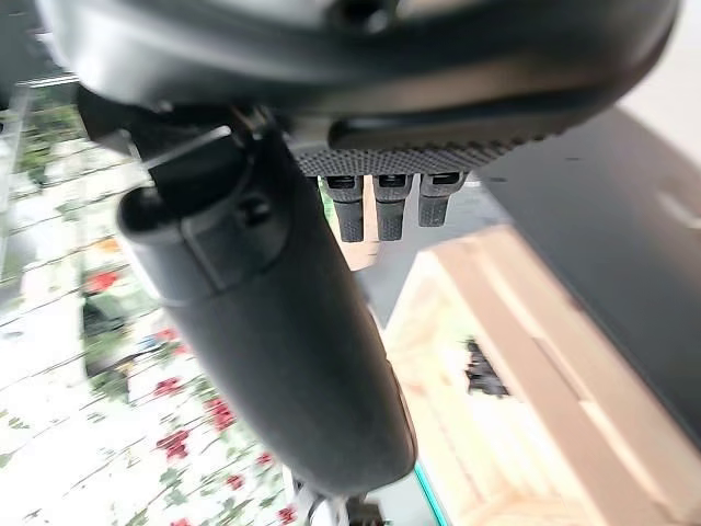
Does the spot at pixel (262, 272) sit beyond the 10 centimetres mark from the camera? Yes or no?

no

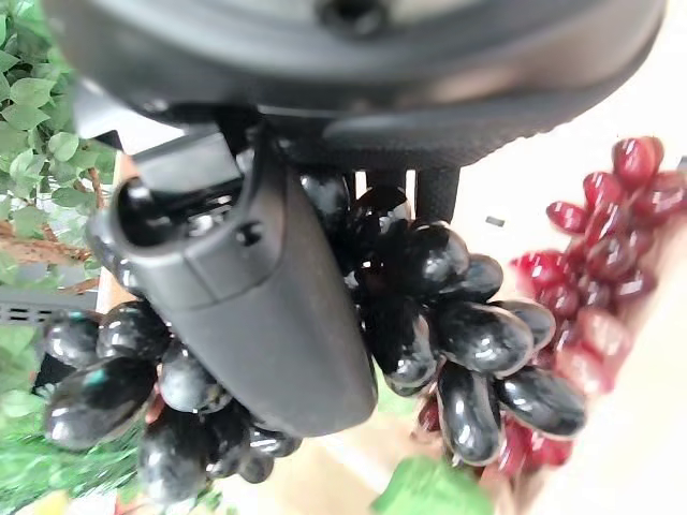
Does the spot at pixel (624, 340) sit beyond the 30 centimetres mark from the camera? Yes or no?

no

